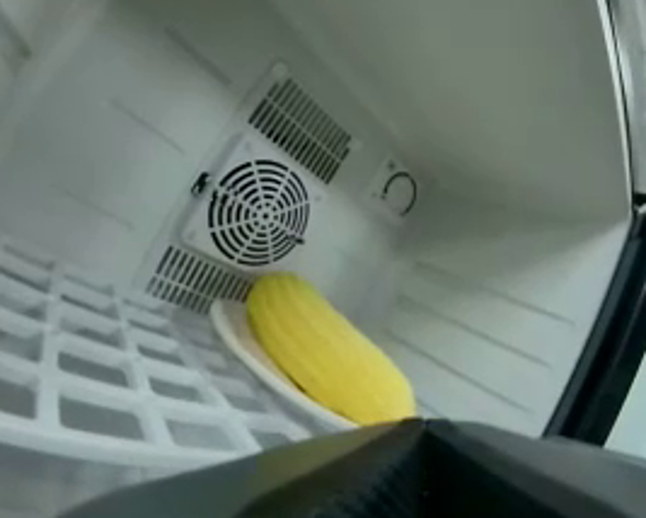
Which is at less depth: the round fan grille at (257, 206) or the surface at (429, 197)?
round fan grille at (257, 206)

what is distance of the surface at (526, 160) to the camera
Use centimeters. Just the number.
25.0

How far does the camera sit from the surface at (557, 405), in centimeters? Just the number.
23.5

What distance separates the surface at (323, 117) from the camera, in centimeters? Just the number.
29.1

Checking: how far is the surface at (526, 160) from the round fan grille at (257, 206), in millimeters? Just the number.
212

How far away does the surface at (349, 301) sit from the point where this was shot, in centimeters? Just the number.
36.9

